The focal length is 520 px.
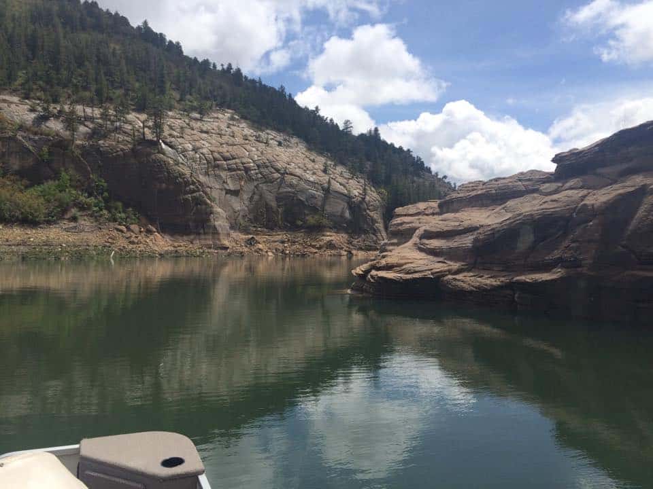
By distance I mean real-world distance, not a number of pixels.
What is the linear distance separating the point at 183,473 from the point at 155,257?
72658mm

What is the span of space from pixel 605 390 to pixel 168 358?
51.4ft

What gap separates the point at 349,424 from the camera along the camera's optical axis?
1416 centimetres

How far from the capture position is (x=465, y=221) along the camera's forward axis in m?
40.4

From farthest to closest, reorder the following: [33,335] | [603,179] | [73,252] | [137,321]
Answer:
1. [73,252]
2. [603,179]
3. [137,321]
4. [33,335]

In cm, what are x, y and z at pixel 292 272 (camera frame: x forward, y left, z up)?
(6394, 422, -338)

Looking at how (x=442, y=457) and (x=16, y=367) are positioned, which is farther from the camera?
(x=16, y=367)

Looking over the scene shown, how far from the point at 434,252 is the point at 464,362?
1933 cm

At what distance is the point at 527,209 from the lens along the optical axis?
35.3m

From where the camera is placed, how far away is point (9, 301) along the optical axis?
30516 millimetres

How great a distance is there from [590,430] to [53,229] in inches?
2964

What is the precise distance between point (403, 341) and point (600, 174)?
18.5 metres

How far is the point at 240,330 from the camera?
26.6 meters

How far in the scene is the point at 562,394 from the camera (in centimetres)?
1719

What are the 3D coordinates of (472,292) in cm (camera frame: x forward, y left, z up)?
(3591, -1006, -331)

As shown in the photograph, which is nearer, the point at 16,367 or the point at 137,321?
the point at 16,367

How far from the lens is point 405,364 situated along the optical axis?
21109mm

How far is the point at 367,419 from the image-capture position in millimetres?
14609

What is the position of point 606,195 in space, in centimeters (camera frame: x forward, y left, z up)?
(3052, -1641, 289)

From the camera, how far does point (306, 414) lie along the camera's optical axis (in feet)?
48.2

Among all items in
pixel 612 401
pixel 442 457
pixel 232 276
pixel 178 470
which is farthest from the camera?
pixel 232 276

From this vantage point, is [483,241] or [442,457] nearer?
[442,457]

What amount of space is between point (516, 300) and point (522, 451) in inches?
877
